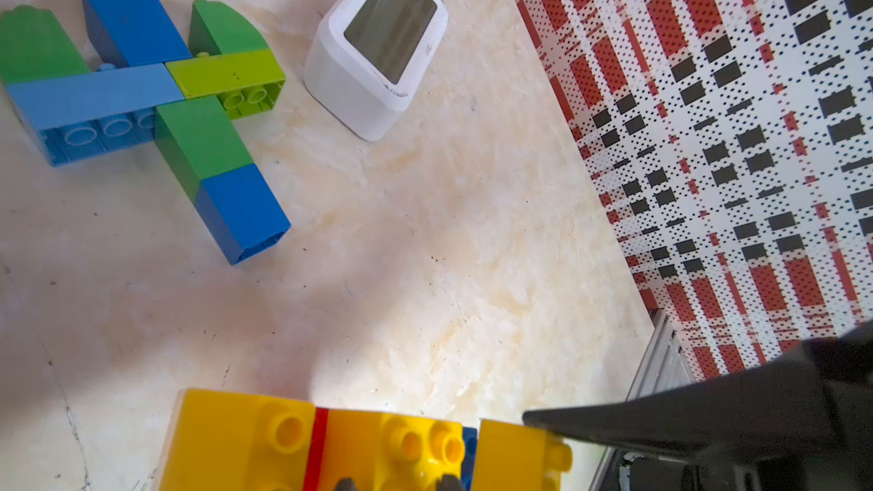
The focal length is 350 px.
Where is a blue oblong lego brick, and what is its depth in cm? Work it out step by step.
Location: (132, 32)
Endpoints: (87, 31), (171, 21)
Span in pixels = √((171 - 87)² + (31 - 21)²) = 85 px
True span ≈ 4.2 cm
Distance = focal length × true span / span in pixels = 350 × 4.2 / 85 = 17.3 cm
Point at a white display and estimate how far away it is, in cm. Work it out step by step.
Location: (381, 30)
Endpoints: (319, 26), (422, 76)
Span in pixels = √((422 - 319)² + (76 - 26)²) = 114 px
True span ≈ 7.9 cm
Distance = focal length × true span / span in pixels = 350 × 7.9 / 114 = 24.3 cm
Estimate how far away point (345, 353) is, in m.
0.242
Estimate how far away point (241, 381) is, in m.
0.202
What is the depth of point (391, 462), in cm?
10.3
